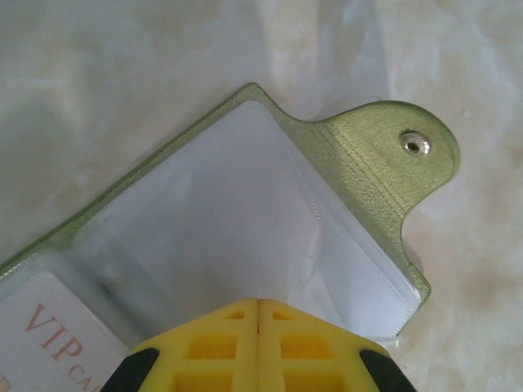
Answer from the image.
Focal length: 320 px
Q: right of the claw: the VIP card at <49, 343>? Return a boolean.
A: False
